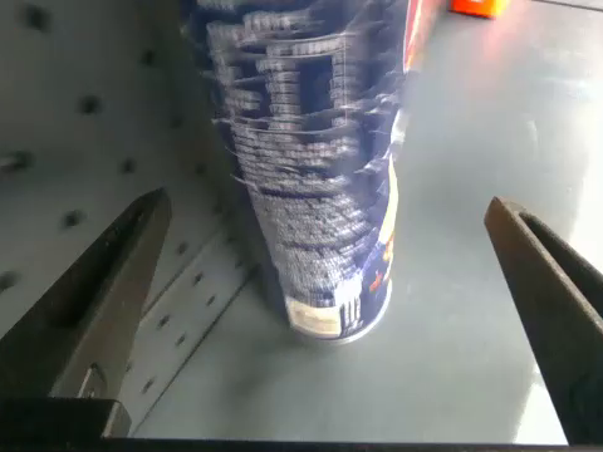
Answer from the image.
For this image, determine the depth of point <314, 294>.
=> 0.179 metres.
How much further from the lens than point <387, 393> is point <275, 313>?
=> 0.033 metres.
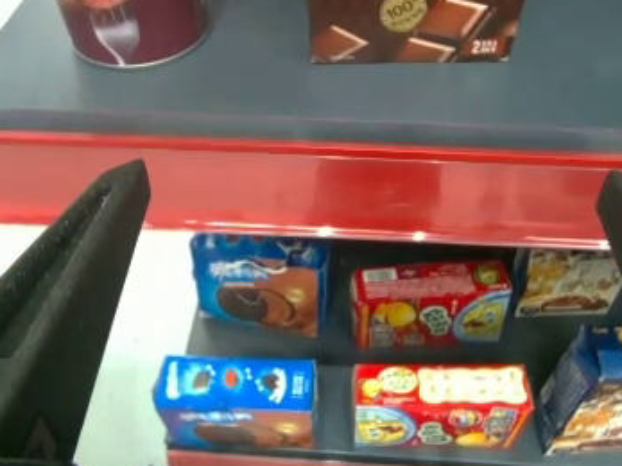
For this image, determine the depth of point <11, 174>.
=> 0.252 metres.
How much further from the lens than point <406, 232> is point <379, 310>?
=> 0.283 metres.
